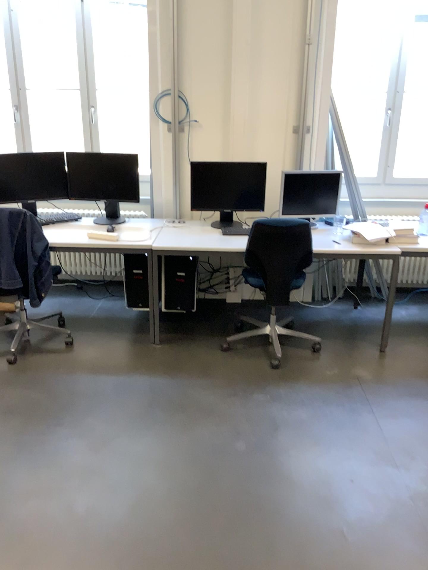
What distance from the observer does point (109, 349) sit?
3.26 metres

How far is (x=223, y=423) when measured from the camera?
2.49 metres

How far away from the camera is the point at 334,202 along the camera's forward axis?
3.59 meters

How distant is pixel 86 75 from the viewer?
4180 mm

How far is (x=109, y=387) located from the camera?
280 cm

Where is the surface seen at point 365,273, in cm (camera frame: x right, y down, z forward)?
(126, -4, 393)

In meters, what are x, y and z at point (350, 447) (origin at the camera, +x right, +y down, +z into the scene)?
(0.67, 0.83, 2.32)

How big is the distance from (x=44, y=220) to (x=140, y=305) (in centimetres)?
99

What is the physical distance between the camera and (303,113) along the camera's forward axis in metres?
3.58

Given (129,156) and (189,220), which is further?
(189,220)

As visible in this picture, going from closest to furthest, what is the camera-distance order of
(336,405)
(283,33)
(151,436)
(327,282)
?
(151,436) < (336,405) < (283,33) < (327,282)

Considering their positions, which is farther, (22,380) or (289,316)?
(289,316)

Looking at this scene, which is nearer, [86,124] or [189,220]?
[189,220]

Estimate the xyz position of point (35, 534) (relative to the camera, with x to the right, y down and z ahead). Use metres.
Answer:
(-0.68, 0.98, 1.83)

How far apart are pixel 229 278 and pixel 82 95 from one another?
2079mm

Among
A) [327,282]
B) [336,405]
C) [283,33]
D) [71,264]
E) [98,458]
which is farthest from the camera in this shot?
[71,264]

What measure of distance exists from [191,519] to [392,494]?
87cm

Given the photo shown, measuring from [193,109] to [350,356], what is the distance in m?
2.18

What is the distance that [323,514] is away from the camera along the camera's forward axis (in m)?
1.93

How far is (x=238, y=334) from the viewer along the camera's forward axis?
3385 millimetres

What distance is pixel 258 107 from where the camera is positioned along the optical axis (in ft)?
11.9

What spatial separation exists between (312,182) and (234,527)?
2457mm

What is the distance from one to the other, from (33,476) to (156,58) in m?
2.94
